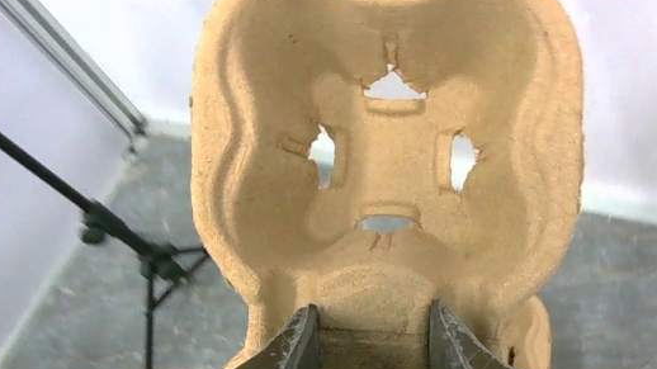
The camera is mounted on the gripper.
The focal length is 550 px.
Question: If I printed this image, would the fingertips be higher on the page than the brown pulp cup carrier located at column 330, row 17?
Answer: No.

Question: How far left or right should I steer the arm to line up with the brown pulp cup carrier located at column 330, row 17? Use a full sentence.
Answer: The TCP must translate sideways to align with the brown pulp cup carrier, by 0.013 metres left.

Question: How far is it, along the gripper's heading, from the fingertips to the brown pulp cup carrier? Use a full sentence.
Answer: The brown pulp cup carrier lies ahead of the gripper tips, along the gripper axis, by 0.071 metres.

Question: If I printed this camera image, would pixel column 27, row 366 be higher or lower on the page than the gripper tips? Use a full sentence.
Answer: In the camera image, pixel column 27, row 366 appears lower than the gripper tips.

